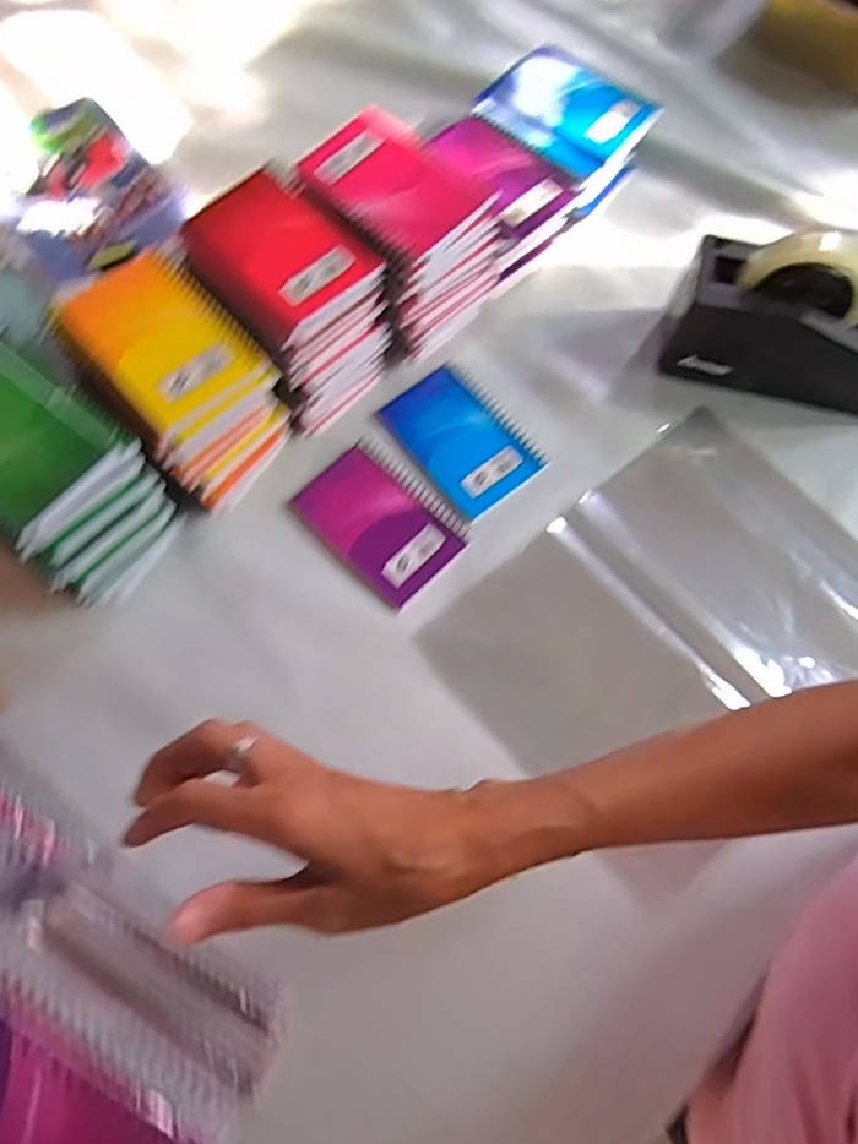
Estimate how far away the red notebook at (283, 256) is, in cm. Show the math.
Edges: (219, 195), (333, 320)
Physical size ≈ 12.5 cm
Apparent size = √((333 − 219)² + (320 − 195)²) = 169 px
Focal length ≈ 690 px
Distance = focal length × physical size ÷ apparent size = 690 × 12.5 ÷ 169 = 51.0 cm
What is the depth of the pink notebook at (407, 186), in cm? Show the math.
Edges: (333, 134), (454, 243)
Physical size ≈ 12.4 cm
Apparent size = √((454 − 333)² + (243 − 134)²) = 163 px
Distance = focal length × physical size ÷ apparent size = 690 × 12.4 ÷ 163 = 52.5 cm
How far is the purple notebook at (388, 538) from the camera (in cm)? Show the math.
Edges: (323, 469), (436, 578)
Physical size ≈ 12.5 cm
Apparent size = √((436 − 323)² + (578 − 469)²) = 157 px
Distance = focal length × physical size ÷ apparent size = 690 × 12.5 ÷ 157 = 54.9 cm
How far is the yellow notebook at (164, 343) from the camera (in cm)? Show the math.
Edges: (102, 275), (219, 404)
Physical size ≈ 12.1 cm
Apparent size = √((219 − 102)² + (404 − 275)²) = 174 px
Distance = focal length × physical size ÷ apparent size = 690 × 12.1 ÷ 174 = 48.0 cm
